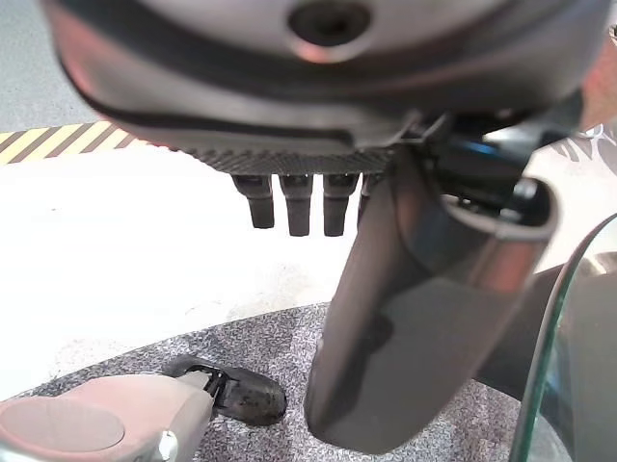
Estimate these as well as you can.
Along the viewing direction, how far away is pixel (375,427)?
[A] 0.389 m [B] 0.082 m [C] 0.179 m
B
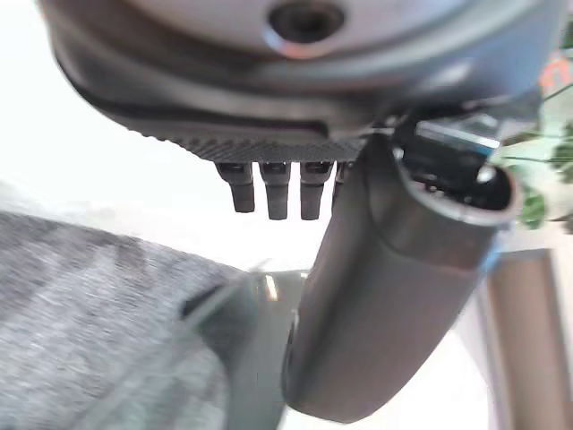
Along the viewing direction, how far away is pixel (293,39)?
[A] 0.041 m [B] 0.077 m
A
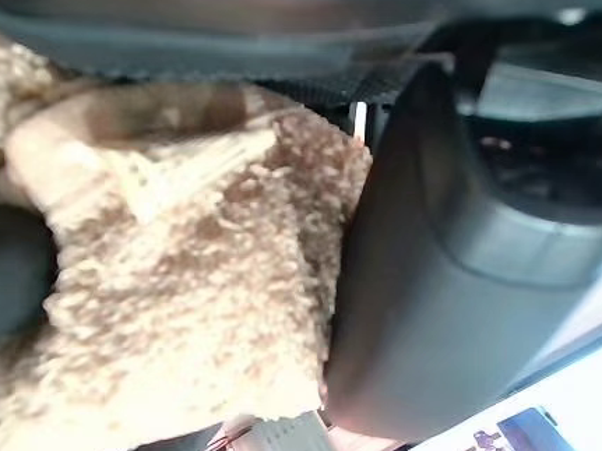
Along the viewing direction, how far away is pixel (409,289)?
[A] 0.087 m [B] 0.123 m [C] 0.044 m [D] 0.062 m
D
